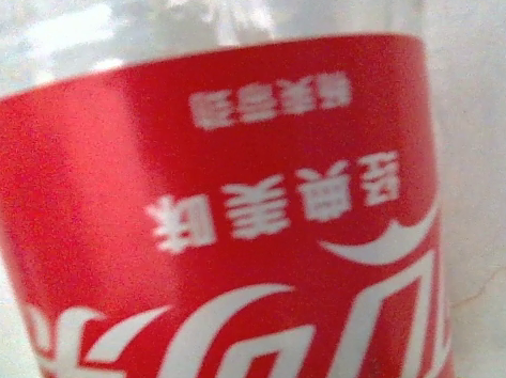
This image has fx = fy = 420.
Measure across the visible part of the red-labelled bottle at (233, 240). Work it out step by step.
Real size ~ 5.0 cm
Endpoints: (4, 258), (439, 224)
Size in the image = sqrt((439 - 4)**2 + (258 - 224)**2) = 436 px
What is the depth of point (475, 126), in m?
0.09
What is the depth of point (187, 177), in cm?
3.6
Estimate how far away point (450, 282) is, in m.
0.10
